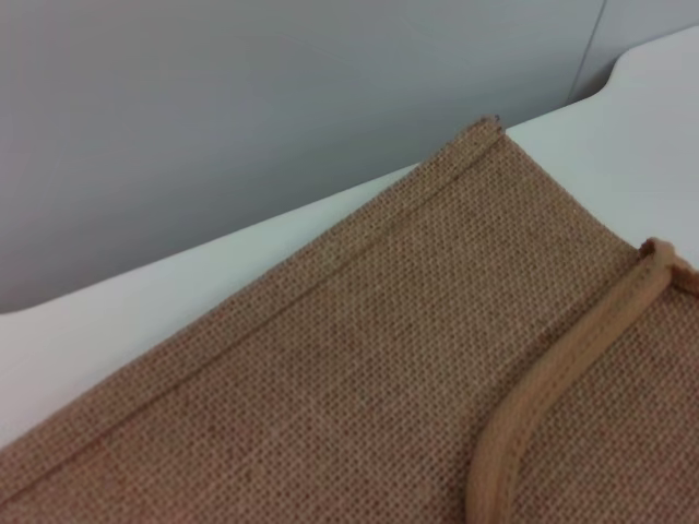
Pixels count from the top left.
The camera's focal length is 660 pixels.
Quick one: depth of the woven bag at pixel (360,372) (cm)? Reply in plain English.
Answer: It's roughly 21.3 cm from the lens.
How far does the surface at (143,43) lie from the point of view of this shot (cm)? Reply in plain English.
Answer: 23.2 cm.
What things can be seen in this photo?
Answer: Brown woven fabric item with a tan strap, white surface, grey panel
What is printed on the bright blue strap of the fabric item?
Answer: The strap is tan rather than blue, and no print is visible on it.
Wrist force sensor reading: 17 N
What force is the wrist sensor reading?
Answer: 17 N
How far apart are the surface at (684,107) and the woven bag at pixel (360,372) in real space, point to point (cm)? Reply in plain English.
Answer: Straight line: 23.7 cm.
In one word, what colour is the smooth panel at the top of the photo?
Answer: Grey
